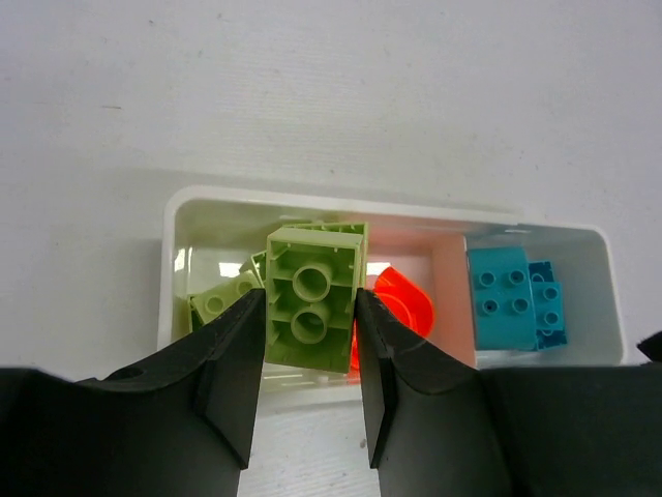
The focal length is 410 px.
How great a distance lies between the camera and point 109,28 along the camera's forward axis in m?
0.242

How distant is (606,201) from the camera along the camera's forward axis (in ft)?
1.228

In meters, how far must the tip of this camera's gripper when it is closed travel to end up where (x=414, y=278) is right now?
0.144

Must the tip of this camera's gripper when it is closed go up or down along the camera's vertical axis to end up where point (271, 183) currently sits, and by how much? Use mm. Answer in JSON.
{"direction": "up", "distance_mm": 62}

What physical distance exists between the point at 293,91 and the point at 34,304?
20.0 cm

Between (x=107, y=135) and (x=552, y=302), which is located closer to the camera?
(x=107, y=135)

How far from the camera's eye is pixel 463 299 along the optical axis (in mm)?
252

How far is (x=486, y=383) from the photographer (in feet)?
0.128

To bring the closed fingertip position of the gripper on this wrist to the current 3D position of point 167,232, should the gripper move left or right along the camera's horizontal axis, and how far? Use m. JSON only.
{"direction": "left", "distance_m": 0.066}

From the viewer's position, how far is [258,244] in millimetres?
242

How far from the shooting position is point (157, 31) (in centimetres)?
25.3

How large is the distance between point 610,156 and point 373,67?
257 mm

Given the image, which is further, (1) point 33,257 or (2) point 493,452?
(1) point 33,257

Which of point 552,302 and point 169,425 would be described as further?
point 552,302

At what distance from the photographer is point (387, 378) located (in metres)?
0.078

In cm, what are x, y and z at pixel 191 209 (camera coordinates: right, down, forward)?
(-6.5, -2.1, 18.7)

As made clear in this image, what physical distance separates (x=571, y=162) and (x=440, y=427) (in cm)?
39.2

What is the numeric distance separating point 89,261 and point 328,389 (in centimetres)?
14.5

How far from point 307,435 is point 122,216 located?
0.541 ft

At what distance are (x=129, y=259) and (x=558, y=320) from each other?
263 mm

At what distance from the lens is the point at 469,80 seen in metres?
0.341

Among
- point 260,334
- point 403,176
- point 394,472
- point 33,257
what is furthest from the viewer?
point 403,176

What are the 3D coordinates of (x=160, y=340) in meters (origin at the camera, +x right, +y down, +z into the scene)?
(-0.071, 0.035, 0.165)

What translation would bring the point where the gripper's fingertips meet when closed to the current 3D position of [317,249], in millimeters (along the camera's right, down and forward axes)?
(0, -18, -8)

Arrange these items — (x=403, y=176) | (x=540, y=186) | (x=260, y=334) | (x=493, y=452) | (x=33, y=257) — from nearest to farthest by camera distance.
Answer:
(x=493, y=452) → (x=260, y=334) → (x=33, y=257) → (x=403, y=176) → (x=540, y=186)

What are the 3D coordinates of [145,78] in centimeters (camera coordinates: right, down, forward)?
(-11.5, -10.7, 24.4)

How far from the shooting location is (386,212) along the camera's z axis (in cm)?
21.4
